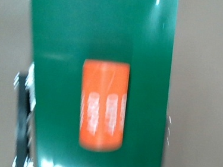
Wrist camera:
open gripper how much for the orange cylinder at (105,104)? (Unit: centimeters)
roughly 4.8 cm
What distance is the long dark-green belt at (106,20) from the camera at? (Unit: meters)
I'd say 0.237 m.
